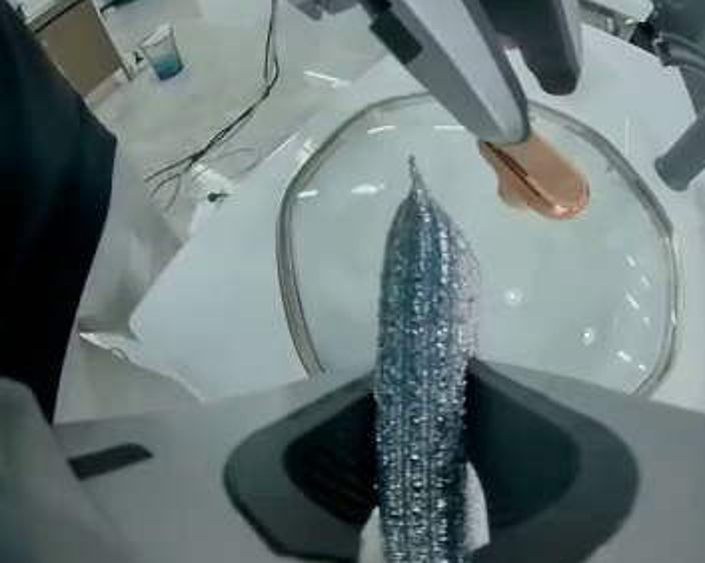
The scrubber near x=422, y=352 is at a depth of 0.08 metres.
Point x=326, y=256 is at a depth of 0.22 metres.
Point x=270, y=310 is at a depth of 0.21 metres.
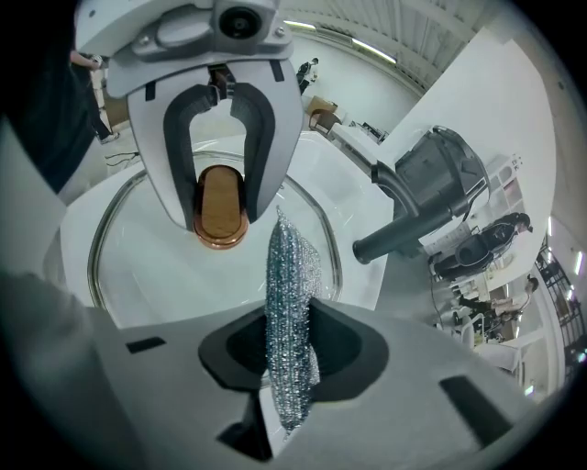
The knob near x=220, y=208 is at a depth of 0.09 metres.
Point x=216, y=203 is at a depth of 0.09 metres.
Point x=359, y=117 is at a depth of 3.17 metres.
